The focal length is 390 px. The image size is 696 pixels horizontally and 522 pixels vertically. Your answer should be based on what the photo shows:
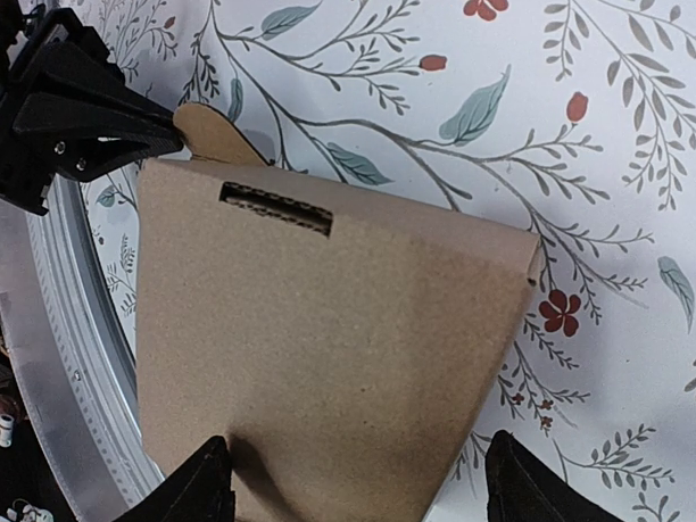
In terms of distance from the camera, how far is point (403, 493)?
7.0cm

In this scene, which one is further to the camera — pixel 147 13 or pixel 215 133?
pixel 147 13

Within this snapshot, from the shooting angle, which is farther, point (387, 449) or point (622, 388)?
point (622, 388)

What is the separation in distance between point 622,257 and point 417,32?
0.099m

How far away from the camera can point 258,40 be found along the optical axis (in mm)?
152

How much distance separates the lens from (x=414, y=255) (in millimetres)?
62

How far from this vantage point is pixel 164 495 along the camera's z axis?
63 mm

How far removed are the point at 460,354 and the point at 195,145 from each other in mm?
146

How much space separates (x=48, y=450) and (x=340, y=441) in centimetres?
72.4

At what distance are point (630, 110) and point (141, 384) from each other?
17.7 cm

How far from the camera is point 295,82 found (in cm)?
14.4

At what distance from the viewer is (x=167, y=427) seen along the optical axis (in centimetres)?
10.9

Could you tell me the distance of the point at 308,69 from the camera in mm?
140

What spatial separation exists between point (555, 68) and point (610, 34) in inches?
0.90

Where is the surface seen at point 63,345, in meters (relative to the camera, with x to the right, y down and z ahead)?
(-0.288, 0.086, 0.314)

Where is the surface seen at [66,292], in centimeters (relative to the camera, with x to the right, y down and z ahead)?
(-25.8, 3.0, 29.1)

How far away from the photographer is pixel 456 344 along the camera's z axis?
2.36 inches

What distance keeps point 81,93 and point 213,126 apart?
0.069 metres

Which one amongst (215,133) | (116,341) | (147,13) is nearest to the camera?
(215,133)

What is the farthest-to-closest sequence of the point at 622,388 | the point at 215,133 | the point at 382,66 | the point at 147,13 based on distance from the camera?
1. the point at 147,13
2. the point at 215,133
3. the point at 382,66
4. the point at 622,388

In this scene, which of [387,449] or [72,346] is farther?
[72,346]

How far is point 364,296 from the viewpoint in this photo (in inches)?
2.66

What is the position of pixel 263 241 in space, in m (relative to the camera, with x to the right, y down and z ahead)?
(-0.017, -0.004, 0.078)
